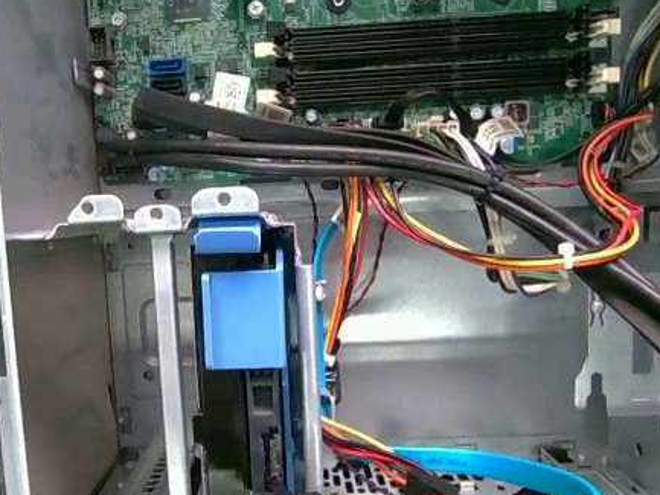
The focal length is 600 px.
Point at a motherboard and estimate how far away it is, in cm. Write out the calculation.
Position in the image: (305, 15)
Edge pixels: (88, 9), (609, 42)
Apparent size = sqrt((609 - 88)^2 + (42 - 9)^2) = 522 px
Physical size: about 24.0 cm
Distance = focal length * physical size / apparent size = 600 * 24.0 / 522 = 27.6 cm
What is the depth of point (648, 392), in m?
0.250
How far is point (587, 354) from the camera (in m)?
0.250
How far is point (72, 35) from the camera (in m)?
0.274
